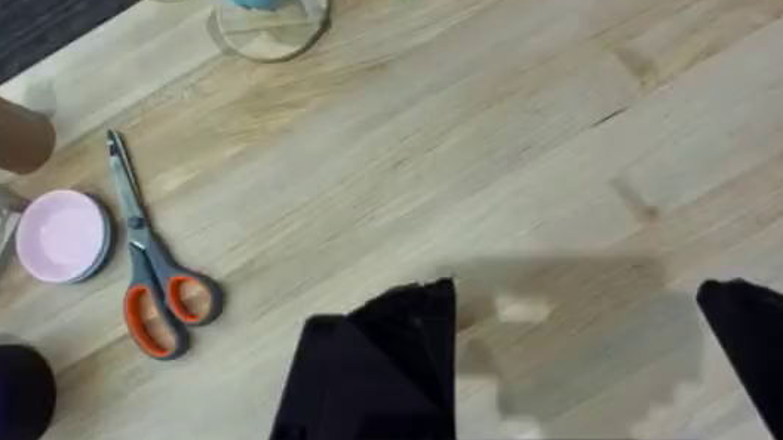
Quick check: width of the small pink dish? Answer: The real-world width of the small pink dish is close to 8.7 centimeters.
